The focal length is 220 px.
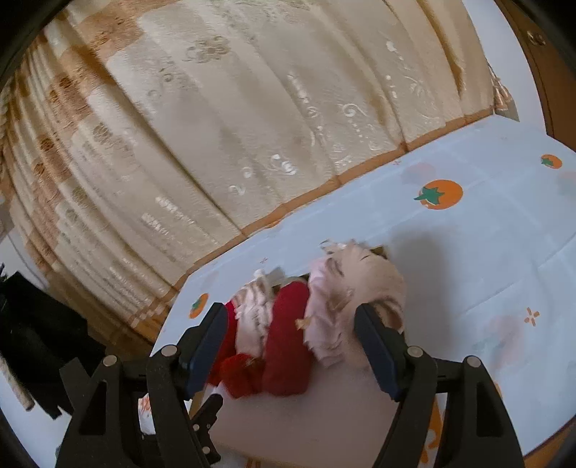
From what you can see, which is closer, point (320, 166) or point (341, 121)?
point (341, 121)

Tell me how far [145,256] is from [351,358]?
2.742 ft

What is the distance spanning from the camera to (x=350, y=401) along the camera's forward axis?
0.18 m

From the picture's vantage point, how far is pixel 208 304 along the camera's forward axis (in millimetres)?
530

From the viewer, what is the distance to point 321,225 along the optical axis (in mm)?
465

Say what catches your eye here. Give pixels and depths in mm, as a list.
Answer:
- dark red roll (288, 345): 228 mm

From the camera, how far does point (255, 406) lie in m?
0.24

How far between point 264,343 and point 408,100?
54.0 cm

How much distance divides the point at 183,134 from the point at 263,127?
206 mm

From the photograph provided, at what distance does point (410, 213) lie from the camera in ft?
1.03

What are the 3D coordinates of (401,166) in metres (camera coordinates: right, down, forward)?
(0.244, -0.179, 0.421)

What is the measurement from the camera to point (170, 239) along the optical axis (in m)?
0.68

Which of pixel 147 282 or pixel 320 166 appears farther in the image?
pixel 147 282

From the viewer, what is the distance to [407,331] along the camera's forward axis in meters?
0.20

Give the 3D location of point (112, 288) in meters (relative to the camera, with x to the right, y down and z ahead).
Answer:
(-0.943, 0.214, 0.879)

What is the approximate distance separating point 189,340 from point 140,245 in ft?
2.69

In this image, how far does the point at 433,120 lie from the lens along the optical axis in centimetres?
37.6

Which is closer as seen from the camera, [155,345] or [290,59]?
[290,59]
